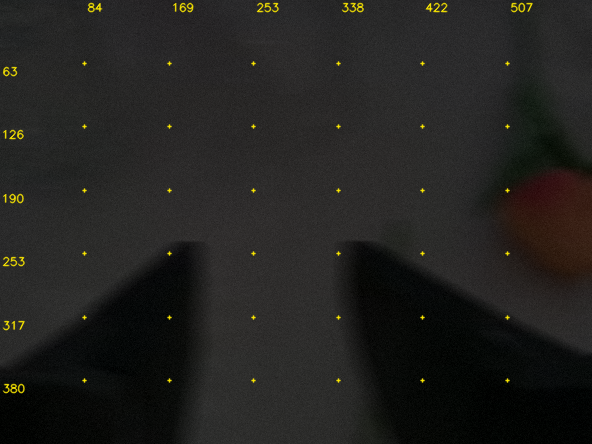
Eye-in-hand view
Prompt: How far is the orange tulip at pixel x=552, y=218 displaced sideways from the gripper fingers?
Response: 4.7 inches right

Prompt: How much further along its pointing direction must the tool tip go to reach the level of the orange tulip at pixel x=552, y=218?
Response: 3.8 inches

